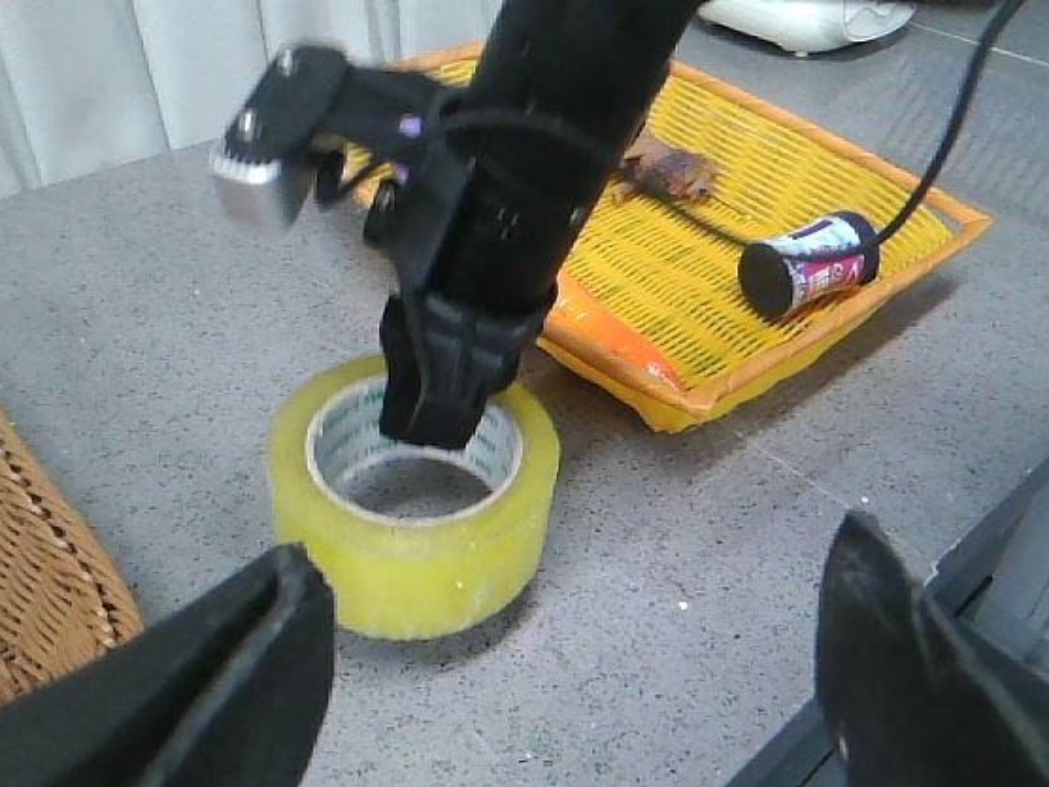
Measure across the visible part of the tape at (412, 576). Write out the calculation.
True size ≈ 10.8 cm
Opposite edges: (269, 475), (546, 530)
Apparent size = √((546 − 269)² + (530 − 475)²) = 282 px
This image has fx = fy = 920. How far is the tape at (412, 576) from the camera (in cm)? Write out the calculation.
Depth = focal length × true size / apparent size = 920 × 10.8 / 282 = 35.2 cm
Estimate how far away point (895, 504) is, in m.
0.466
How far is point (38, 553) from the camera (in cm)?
35.3
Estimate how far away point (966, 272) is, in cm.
63.7
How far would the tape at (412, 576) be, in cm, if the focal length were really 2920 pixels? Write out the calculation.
Depth = focal length × true size / apparent size = 2920 × 10.8 / 282 = 111.8 cm
